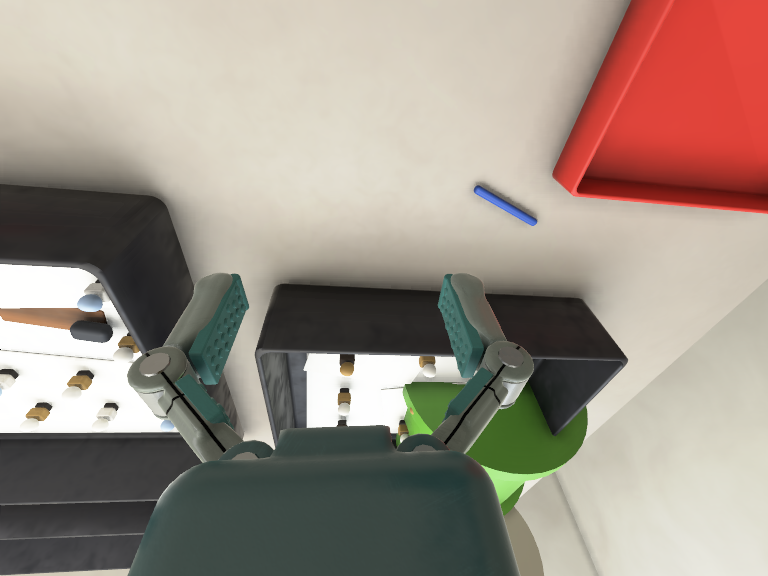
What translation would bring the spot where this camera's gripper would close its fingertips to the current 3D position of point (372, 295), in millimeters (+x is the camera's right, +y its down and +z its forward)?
(-2, 10, 342)

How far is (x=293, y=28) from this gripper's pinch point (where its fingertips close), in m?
0.282

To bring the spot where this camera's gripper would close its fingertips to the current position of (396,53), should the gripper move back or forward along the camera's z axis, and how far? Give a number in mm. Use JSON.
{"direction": "forward", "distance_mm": 178}

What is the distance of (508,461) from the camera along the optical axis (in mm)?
528

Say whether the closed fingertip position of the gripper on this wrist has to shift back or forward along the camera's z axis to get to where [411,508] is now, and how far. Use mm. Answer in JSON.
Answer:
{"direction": "back", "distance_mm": 69}

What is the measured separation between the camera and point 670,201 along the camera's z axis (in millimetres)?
359

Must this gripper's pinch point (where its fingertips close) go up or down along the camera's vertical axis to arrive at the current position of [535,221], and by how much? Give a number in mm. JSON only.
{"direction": "up", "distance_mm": 83}

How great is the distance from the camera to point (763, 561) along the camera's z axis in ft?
3.560

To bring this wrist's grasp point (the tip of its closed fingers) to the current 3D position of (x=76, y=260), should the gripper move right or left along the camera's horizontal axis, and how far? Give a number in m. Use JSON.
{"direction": "left", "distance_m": 0.241}

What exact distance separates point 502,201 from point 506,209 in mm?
13

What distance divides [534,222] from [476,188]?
9.4 centimetres

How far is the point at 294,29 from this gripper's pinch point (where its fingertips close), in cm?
28.2

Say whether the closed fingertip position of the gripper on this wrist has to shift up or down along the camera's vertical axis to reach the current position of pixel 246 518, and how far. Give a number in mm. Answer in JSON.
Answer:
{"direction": "down", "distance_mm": 34}

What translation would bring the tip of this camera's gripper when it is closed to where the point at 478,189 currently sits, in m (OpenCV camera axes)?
(0.123, -0.114, 0.259)

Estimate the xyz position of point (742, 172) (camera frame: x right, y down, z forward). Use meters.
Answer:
(0.426, -0.137, 0.389)

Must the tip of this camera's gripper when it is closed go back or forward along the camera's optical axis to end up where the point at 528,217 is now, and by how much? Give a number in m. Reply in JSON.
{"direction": "forward", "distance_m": 0.288}

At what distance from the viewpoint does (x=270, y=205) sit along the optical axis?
1.266 ft

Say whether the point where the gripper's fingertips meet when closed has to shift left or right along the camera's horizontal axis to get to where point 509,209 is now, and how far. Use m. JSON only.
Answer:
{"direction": "right", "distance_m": 0.166}

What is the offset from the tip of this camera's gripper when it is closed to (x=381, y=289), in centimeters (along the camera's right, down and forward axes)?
(1.0, 0.2, 35.4)
